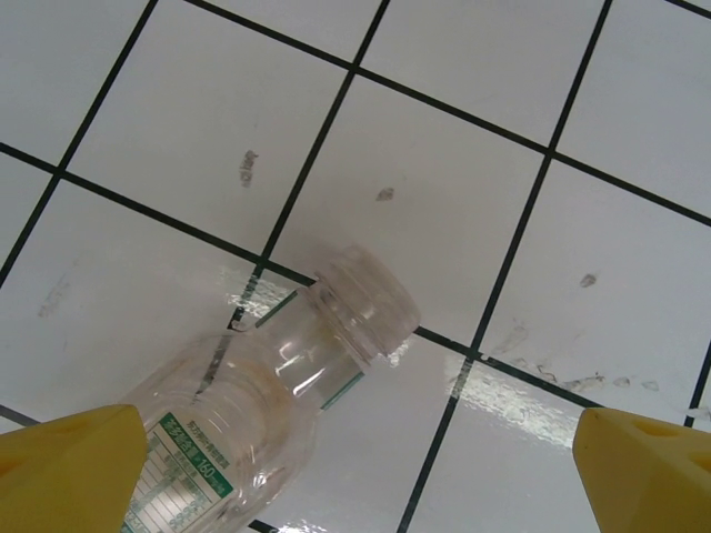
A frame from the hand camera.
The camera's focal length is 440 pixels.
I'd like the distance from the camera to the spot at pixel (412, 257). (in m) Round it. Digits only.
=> 0.19
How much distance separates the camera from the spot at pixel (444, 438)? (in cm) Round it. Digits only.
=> 19
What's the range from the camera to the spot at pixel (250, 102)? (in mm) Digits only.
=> 200
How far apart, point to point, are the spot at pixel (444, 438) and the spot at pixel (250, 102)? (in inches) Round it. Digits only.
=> 7
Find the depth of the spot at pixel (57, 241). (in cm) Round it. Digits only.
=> 19
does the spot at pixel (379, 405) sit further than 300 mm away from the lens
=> no
